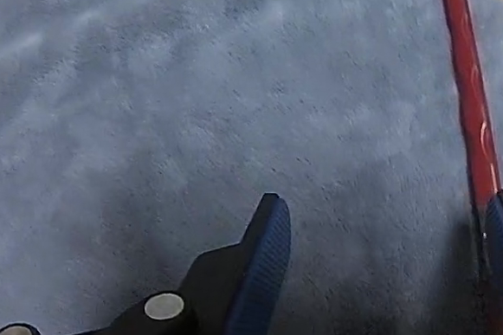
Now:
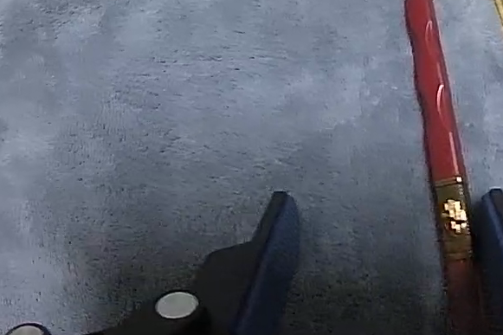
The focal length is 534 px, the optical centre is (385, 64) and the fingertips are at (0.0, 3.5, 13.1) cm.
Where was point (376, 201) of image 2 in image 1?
[424, 222]
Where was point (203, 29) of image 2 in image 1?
[271, 64]
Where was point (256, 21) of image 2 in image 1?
[320, 58]
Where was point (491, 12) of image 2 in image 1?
out of view
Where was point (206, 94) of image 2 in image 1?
[275, 123]
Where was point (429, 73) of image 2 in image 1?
[473, 111]
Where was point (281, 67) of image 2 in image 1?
[342, 102]
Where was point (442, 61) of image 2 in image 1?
[485, 101]
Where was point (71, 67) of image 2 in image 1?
[147, 91]
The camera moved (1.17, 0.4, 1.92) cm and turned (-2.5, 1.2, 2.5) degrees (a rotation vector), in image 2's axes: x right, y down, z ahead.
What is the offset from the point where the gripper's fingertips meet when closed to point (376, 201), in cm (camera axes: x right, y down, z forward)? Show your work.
Same point in image 1: (424, 222)
Lens distortion: small
Without the rotation = (424, 222) rotated by (2.5, -1.2, -2.5) degrees = (419, 195)
Parallax in x = 419 − 376 = 43 px
Pixels from centre = 419 − 385 = 34 px
Depth = (focal length × move right − pixels from centre × move ahead) ÷ parallax = (534 × 1.17 − 34 × 1.92) ÷ 43 = (624.78 − 65.28) ÷ 43 = 559.5 ÷ 43 = 13.0 cm
Right of the camera = (x − centre x) × depth ÷ focal length = (376 − 385) × 13.0 ÷ 534 = -0.2 cm
Down from the camera = (y − centre y) × depth ÷ focal length = (201 − 64) × 13.0 ÷ 534 = 3.3 cm
Offset = (right, down, depth) − fingertips = (-0.2, 3.3, 13.0) − (0.0, 3.5, 13.1) = (-0.2, -0.2, -0.1) cm
Between the fingers? yes
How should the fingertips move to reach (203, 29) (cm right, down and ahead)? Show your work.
Same point in image 1: (271, 64)
Lens distortion: too large to triangulate
Estimated depth ≈ 13.8 cm
Right of the camera ≈ -4.9 cm
Down from the camera ≈ -0.9 cm
Offset = (right, down, depth) − fingertips = (-4.9, -0.9, 13.8) − (0.0, 3.5, 13.1) = (-4.9, -4.4, 0.7) cm
Between the fingers? no
